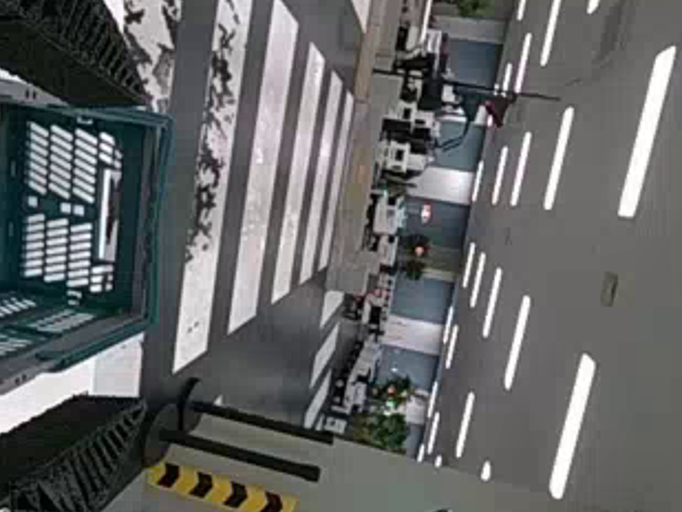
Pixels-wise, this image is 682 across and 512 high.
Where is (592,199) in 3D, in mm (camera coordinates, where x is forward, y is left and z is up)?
(4648, -2416, 543)

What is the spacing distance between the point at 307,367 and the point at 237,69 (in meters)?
4.715

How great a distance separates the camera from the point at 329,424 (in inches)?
372.98

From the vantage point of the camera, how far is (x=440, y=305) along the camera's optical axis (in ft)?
48.080

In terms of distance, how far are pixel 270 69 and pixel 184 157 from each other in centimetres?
118.9

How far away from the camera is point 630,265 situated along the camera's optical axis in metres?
3.587

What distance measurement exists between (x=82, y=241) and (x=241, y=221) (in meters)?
2.725

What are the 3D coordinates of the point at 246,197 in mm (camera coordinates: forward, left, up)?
(3151, 629, 388)

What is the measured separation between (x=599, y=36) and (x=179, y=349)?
18.006 ft

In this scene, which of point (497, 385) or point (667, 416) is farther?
point (497, 385)

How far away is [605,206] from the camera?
14.057 ft

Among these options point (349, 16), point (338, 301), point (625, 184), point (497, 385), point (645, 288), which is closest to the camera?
point (645, 288)

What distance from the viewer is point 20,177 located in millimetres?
459

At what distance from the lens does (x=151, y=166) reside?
434 mm

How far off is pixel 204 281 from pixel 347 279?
4.191 m

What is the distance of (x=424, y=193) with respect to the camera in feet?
46.844

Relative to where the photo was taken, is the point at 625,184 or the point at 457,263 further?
the point at 457,263

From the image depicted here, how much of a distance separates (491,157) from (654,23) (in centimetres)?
832.1

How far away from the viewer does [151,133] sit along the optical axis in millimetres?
427

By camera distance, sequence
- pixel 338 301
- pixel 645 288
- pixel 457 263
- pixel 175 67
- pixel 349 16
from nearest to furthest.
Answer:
pixel 175 67 → pixel 645 288 → pixel 349 16 → pixel 338 301 → pixel 457 263

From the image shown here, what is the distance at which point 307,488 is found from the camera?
2603 millimetres

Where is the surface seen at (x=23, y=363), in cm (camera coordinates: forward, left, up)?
(33.2, 22.6, -7.6)

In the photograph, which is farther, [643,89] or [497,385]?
[497,385]
